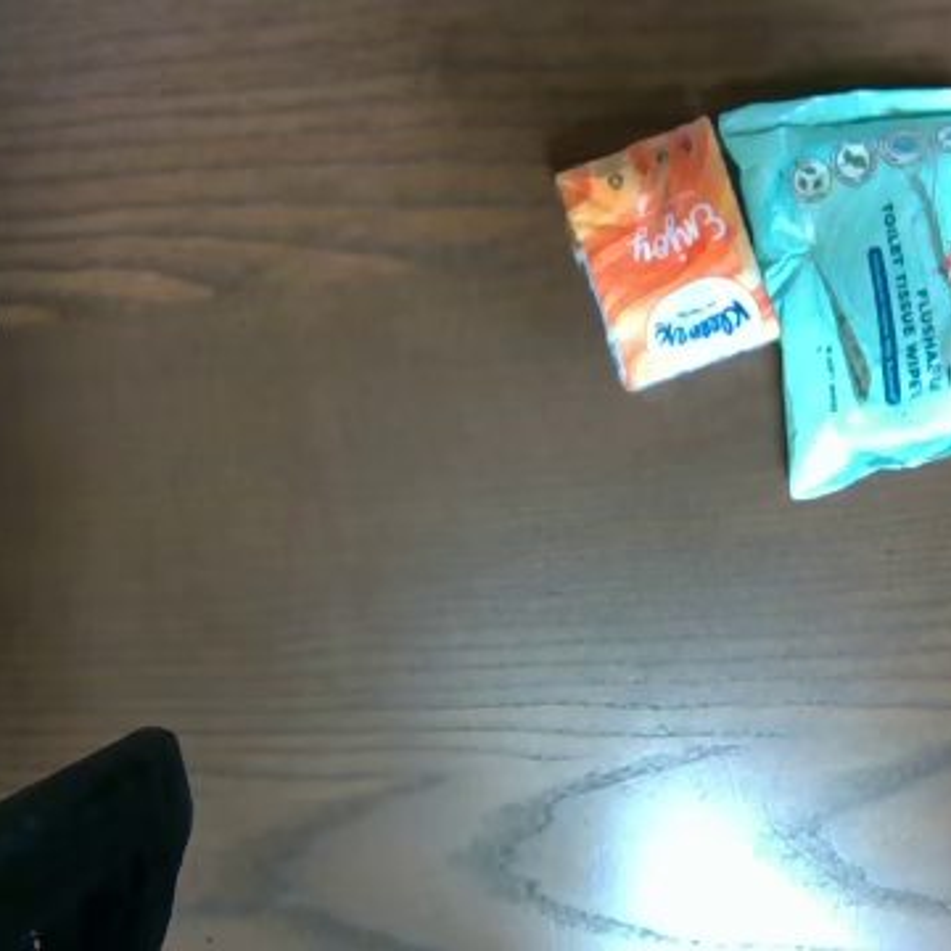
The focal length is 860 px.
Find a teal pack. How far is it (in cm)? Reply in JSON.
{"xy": [904, 379], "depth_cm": 25.8}
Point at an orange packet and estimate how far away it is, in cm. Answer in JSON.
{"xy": [664, 246], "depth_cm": 27.1}
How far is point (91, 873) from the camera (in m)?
0.08
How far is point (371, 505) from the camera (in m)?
0.31
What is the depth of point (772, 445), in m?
0.30
